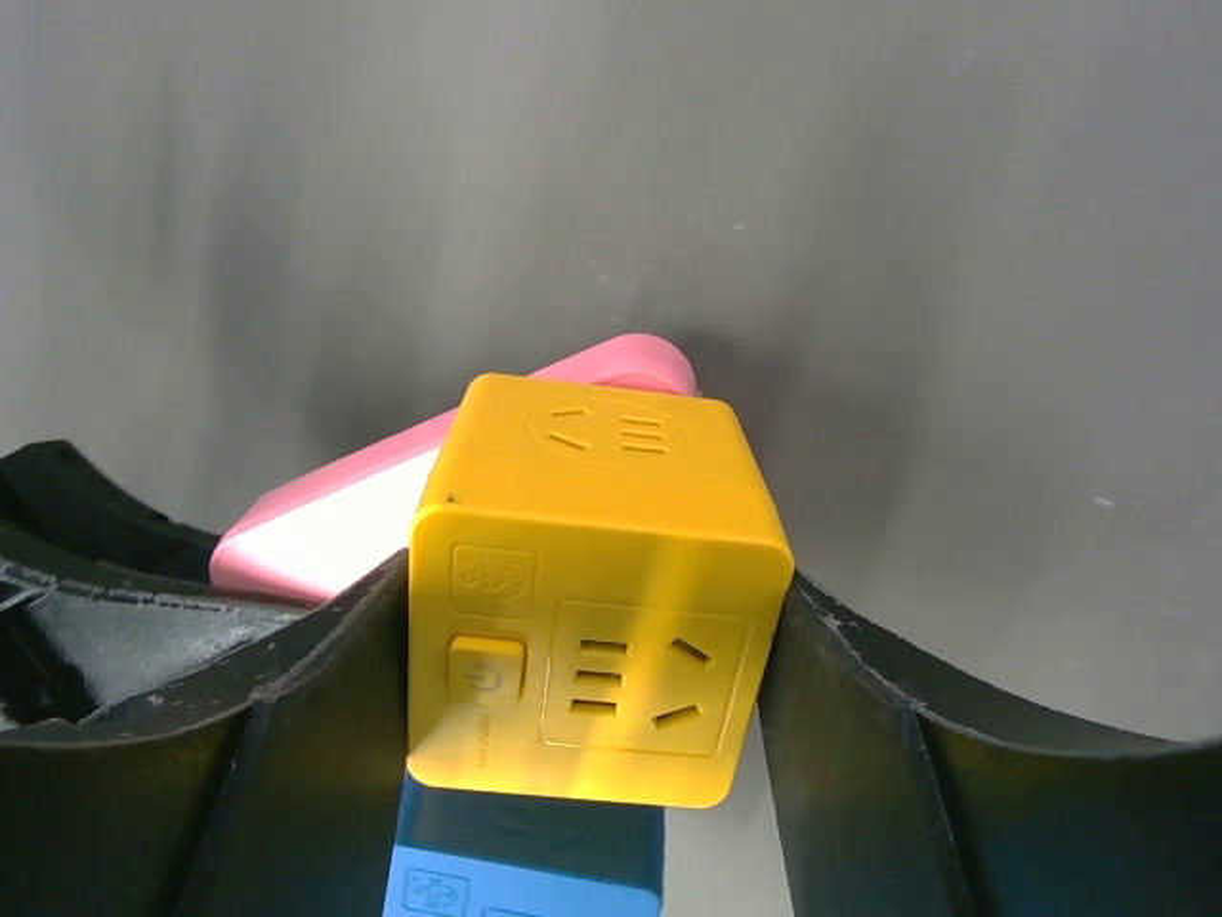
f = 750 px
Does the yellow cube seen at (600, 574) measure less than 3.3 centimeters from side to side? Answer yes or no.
No.
